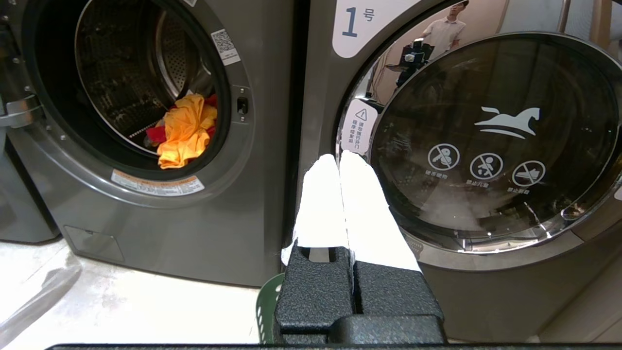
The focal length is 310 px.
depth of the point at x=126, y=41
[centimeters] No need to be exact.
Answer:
It's 87 cm away.
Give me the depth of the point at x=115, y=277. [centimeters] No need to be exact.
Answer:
Around 106 cm.
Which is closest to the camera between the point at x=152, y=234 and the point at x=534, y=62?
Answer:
Going with the point at x=534, y=62.
